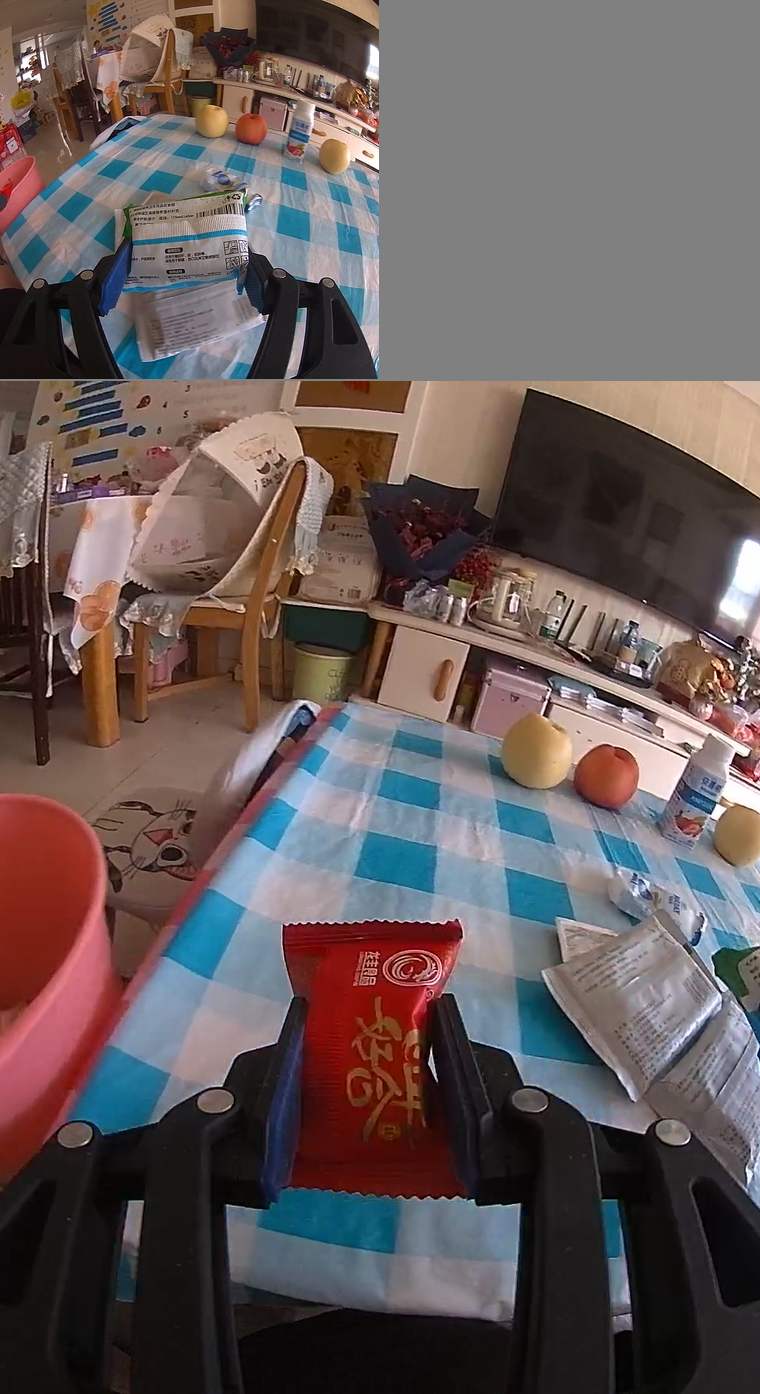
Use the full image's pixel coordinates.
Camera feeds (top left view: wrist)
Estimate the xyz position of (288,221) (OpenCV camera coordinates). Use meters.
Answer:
(0.145, 0.046, 0.233)

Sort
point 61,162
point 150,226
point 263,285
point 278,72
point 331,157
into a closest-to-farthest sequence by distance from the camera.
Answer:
point 263,285, point 150,226, point 331,157, point 278,72, point 61,162

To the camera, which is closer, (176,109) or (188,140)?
(188,140)

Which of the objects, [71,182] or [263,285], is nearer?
[263,285]

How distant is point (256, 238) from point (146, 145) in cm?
31.2

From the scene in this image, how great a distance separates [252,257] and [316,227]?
207 mm

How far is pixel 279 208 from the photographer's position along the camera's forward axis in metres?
0.253

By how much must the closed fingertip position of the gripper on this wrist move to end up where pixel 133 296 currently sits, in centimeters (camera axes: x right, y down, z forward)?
(-5.8, 7.6, 3.2)

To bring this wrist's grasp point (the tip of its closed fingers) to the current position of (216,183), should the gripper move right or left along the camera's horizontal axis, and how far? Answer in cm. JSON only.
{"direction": "right", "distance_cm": 4.2}

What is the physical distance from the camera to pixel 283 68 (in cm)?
115.2

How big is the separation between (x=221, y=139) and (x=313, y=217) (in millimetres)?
274

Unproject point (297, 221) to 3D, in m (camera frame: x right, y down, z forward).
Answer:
(0.162, 0.047, 0.232)

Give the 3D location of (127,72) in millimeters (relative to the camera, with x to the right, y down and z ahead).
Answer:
(-521, -1008, 1237)

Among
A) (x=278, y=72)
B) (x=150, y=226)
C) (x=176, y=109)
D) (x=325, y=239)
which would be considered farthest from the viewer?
(x=176, y=109)

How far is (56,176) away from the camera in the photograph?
3.813 feet

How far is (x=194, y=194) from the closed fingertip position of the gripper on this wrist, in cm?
15.4

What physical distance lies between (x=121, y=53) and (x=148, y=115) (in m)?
0.814

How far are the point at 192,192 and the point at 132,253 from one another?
0.630 ft

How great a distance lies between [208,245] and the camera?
9.6cm

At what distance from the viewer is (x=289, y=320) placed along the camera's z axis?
0.042m

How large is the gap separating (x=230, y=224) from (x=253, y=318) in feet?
0.349

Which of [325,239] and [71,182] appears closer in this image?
[325,239]

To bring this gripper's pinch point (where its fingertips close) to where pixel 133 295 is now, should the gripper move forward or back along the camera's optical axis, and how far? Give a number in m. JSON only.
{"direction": "forward", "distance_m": 0.034}

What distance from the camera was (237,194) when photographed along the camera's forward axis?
114 millimetres

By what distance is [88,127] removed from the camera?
1.829m

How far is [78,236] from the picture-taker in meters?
0.218

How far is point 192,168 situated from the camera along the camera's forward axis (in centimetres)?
33.3
